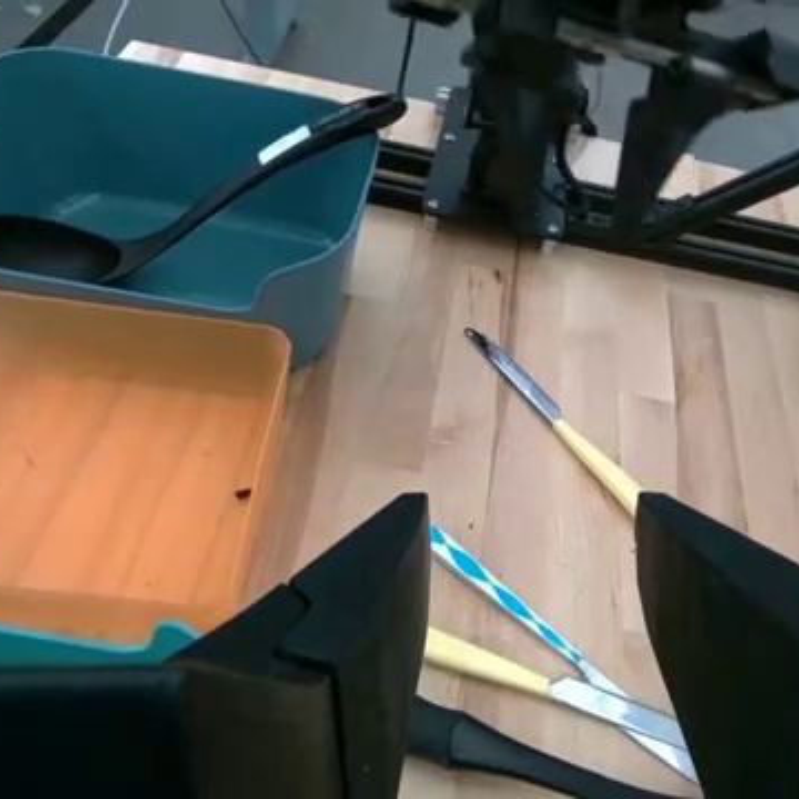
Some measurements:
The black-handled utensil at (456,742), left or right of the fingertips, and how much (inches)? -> 0.7 left
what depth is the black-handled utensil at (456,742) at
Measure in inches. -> 14.4
